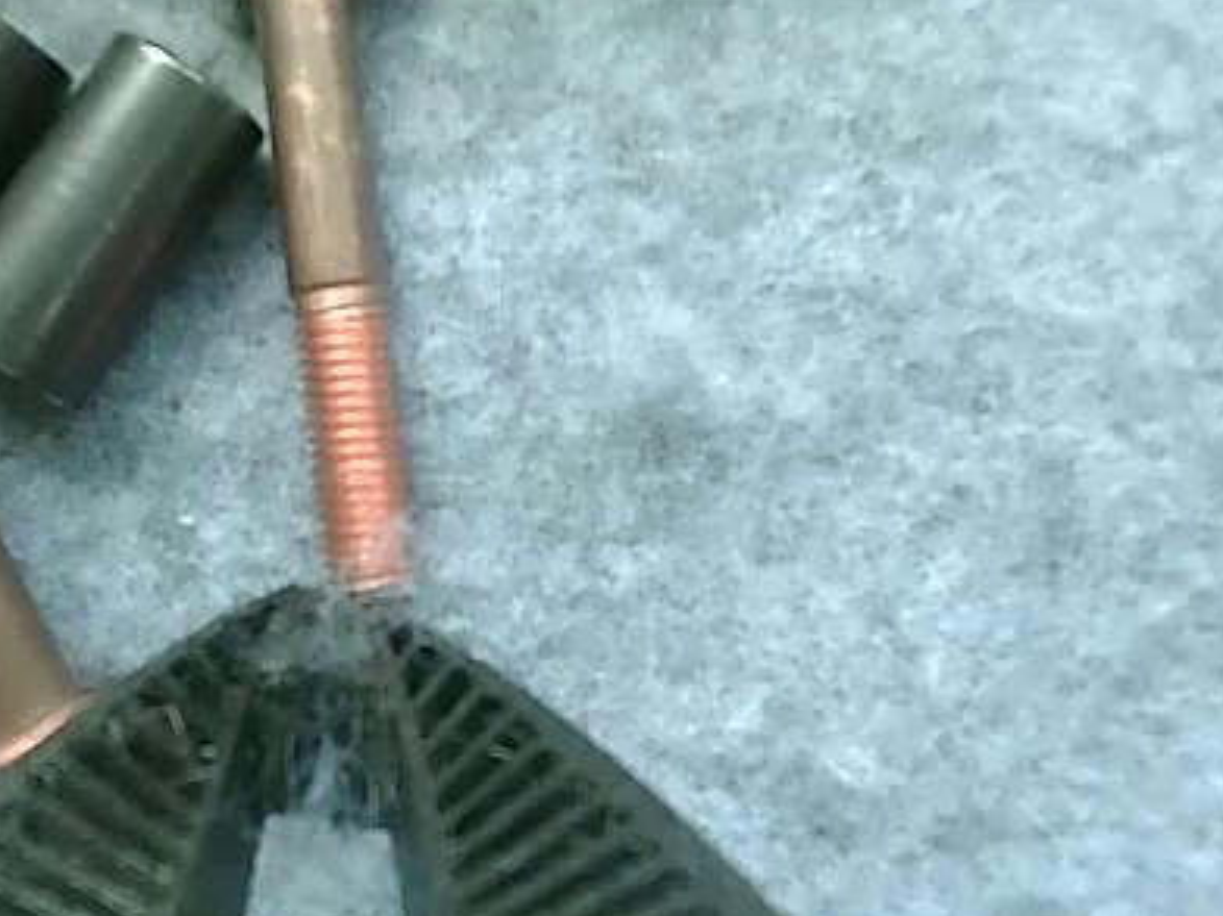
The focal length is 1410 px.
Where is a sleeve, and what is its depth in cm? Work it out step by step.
Location: (101, 214)
Edge pixels: (19, 169), (173, 276)
Size in the image = √((173 - 19)² + (276 - 169)²) = 188 px
Real size ≈ 1.8 cm
Depth = focal length × real size / size in the image = 1410 × 1.8 / 188 = 13.5 cm
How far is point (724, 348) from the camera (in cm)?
14.0
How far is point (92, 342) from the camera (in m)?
0.139
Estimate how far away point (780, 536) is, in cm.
13.7
